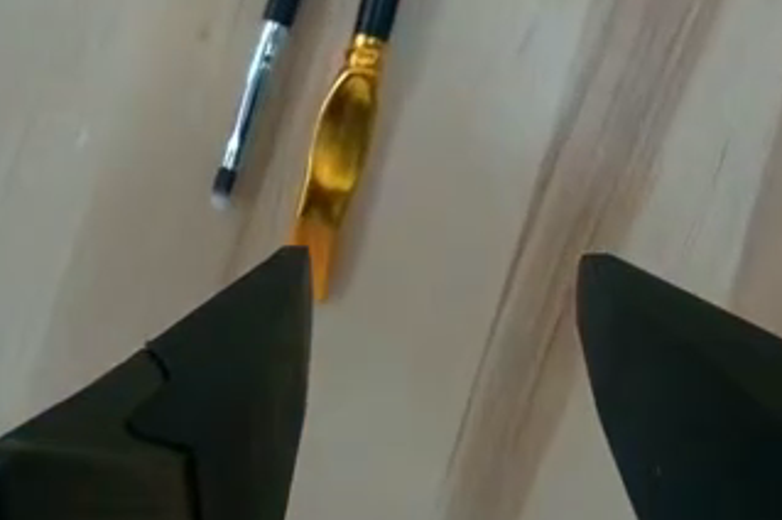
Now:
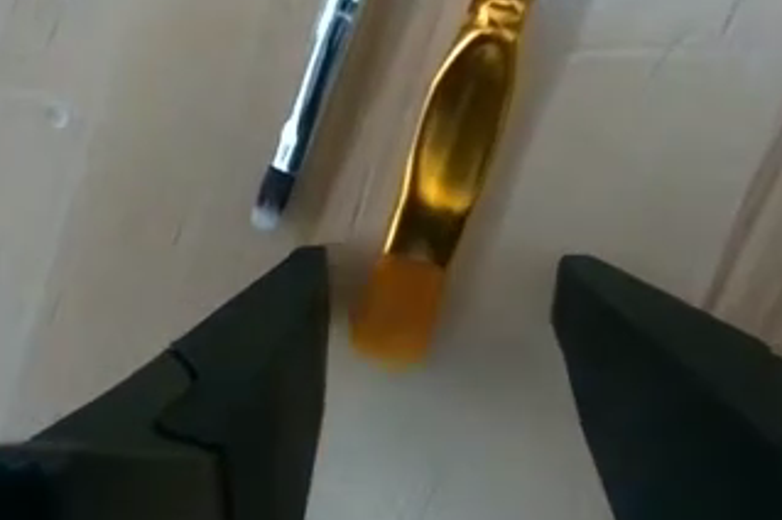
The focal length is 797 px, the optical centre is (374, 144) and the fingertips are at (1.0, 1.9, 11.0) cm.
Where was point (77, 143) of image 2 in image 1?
[93, 157]
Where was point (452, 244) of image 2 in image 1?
[341, 213]
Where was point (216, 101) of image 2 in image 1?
[187, 127]
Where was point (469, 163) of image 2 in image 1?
[350, 157]
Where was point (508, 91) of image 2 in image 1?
[373, 113]
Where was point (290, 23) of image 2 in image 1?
[234, 73]
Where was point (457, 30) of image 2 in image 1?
[337, 71]
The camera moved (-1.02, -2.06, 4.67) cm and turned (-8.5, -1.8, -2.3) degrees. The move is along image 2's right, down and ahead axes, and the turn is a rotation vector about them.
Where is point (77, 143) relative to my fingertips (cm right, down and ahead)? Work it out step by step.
In image 1: (93, 157)
Lens distortion: small
Without the rotation = (93, 157) rotated by (8.5, 1.8, 2.3) degrees = (120, 28)
Disparity in y = 28 - 143 = -115 px
Pixels from centre = 28 - 144 = -116 px
Depth = (focal length · move down - pixels from centre · move ahead) / disparity = (797 · (-2.06) - (-116) · 4.67) / (-115) = (-1641.82 - (-541.72)) / (-115) = -1100.1 / (-115) = 9.6 cm
Right of the camera = (x - centre x) · depth / focal length = (77 - 374) · 9.6 / 797 = -3.6 cm
Down from the camera = (y - centre y) · depth / focal length = (143 - 144) · 9.6 / 797 = 0.0 cm
From the fingertips = (right, down, depth) - fingertips = (-3.6, 0.0, 9.6) - (1.0, 1.9, 11.0) = (-4.6, -1.9, -1.4) cm
If I closed now, would that point be between the fingertips? no
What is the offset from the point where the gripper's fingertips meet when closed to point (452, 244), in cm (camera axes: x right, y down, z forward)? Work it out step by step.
In image 1: (341, 213)
Lens distortion: small
Without the rotation = (341, 213) rotated by (8.5, 1.8, 2.3) degrees = (366, 94)
Disparity in y = 94 - 244 = -150 px
Pixels from centre = 94 - 144 = -50 px
Depth = (focal length · move down - pixels from centre · move ahead) / disparity = (797 · (-2.06) - (-50) · 4.67) / (-150) = (-1641.82 - (-233.5)) / (-150) = -1408.32 / (-150) = 9.4 cm
Right of the camera = (x - centre x) · depth / focal length = (452 - 374) · 9.4 / 797 = 0.9 cm
Down from the camera = (y - centre y) · depth / focal length = (244 - 144) · 9.4 / 797 = 1.2 cm
From the fingertips = (right, down, depth) - fingertips = (0.9, 1.2, 9.4) - (1.0, 1.9, 11.0) = (-0.1, -0.7, -1.6) cm
If I closed now, would that point be between the fingertips? maybe
